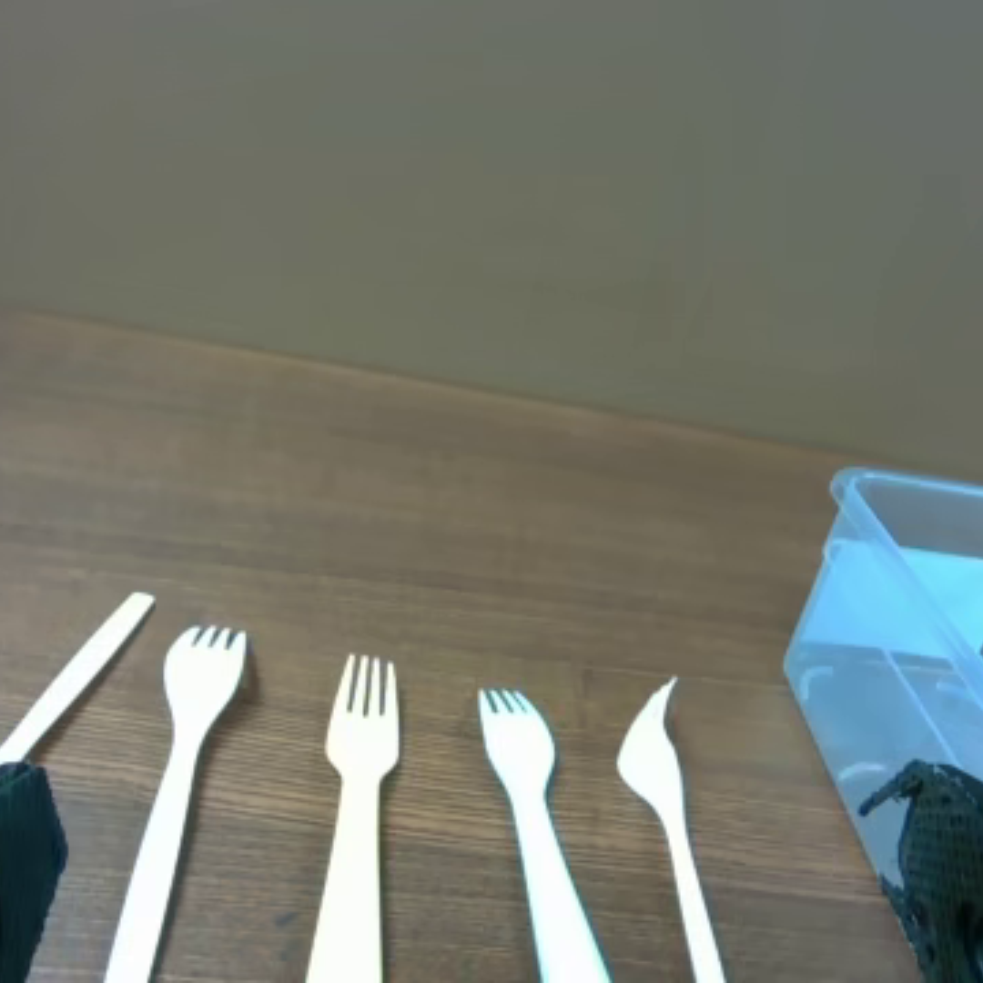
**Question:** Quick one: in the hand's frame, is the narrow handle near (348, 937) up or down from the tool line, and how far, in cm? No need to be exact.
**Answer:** Down 16 cm.

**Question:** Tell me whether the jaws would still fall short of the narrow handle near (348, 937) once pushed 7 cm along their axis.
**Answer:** Yes.

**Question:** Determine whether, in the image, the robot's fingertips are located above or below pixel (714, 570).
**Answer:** Below.

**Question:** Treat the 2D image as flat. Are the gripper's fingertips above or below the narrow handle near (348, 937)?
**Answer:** Above.

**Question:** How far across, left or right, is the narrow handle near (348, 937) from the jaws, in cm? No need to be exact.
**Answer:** Left 4 cm.

